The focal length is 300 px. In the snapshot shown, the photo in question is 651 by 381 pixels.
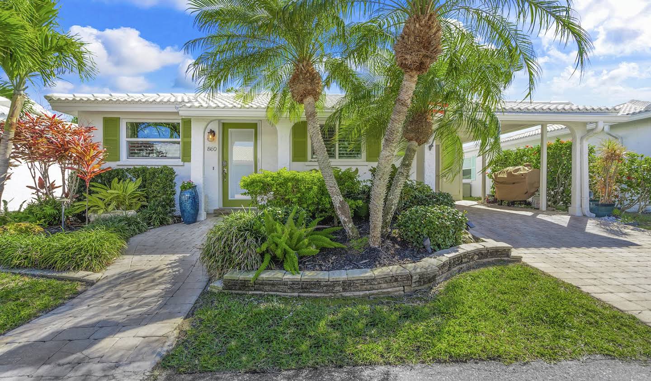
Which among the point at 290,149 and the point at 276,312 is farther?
the point at 290,149

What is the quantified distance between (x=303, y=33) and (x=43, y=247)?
509cm

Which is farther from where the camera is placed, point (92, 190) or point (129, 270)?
point (92, 190)

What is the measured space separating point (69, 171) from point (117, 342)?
785 centimetres

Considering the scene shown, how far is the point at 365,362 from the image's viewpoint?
2.33 m

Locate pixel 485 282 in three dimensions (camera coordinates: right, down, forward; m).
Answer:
(2.08, 1.19, 3.90)

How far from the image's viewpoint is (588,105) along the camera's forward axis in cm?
946

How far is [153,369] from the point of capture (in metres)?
2.30

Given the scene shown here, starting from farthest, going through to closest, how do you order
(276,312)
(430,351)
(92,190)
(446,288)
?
1. (92,190)
2. (446,288)
3. (276,312)
4. (430,351)

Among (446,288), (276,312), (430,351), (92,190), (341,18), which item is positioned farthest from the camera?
(92,190)

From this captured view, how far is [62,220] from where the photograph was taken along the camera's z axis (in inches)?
245

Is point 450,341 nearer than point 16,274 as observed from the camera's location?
Yes

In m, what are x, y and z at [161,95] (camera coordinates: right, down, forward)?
(-5.24, -3.03, 9.59)

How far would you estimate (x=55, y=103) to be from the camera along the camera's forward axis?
7.97 meters

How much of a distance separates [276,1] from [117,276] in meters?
4.55

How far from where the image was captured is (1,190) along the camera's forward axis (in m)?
5.55

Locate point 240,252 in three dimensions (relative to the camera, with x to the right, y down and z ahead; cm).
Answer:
(-110, 80, 389)

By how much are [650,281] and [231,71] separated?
267 inches

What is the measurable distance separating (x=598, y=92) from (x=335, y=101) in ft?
26.7

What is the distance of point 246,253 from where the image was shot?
387 cm

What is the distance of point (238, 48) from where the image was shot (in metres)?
4.85

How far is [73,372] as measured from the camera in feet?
7.42

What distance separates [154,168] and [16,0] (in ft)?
13.2
